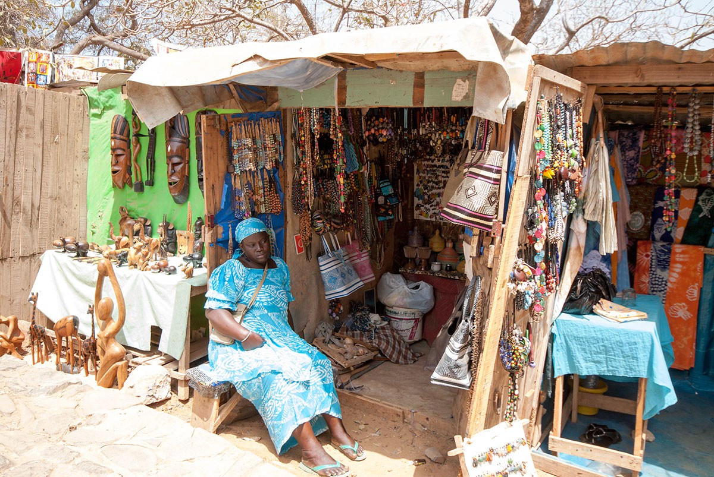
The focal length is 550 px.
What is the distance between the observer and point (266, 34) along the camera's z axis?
10953 mm

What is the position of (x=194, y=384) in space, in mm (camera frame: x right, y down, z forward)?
(-1283, 1154, 4336)

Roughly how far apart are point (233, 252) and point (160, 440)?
5.84 feet

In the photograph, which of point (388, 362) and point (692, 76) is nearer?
point (692, 76)

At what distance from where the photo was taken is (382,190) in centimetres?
615

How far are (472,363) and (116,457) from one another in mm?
2329

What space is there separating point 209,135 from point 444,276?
3017 mm

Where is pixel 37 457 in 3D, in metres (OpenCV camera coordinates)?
(-1.90, 1.31, 3.27)

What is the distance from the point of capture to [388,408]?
4609 millimetres

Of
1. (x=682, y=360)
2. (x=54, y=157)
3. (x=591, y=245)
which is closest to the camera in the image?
(x=591, y=245)

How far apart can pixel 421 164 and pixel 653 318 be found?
3.18 meters

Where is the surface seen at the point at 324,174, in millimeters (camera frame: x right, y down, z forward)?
(-318, -630, 5395)

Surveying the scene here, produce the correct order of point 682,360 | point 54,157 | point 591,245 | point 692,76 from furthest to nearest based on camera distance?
point 54,157 > point 682,360 > point 591,245 > point 692,76

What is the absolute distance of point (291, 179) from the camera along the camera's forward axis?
5.17 meters

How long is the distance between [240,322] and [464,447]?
211 cm

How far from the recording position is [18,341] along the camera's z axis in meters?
5.67

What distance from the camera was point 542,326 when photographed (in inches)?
149

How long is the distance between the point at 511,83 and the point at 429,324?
359 cm

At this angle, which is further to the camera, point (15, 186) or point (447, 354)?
point (15, 186)

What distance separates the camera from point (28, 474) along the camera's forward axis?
306 cm

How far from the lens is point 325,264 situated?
18.3 ft

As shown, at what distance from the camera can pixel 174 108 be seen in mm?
4238

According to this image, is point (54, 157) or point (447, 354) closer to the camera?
point (447, 354)
